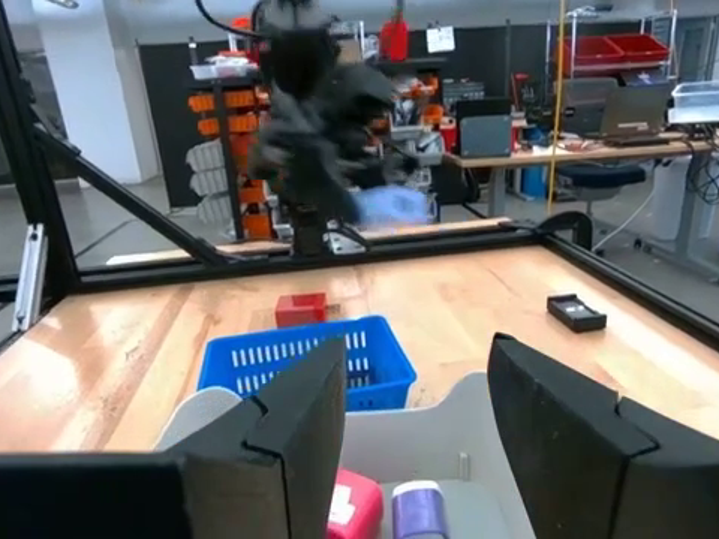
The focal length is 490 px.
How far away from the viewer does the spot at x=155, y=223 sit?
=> 0.67 m.
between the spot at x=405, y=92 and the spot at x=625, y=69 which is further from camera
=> The spot at x=625, y=69.
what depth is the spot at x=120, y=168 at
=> 4.75 m.
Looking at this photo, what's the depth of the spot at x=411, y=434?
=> 0.30 m.
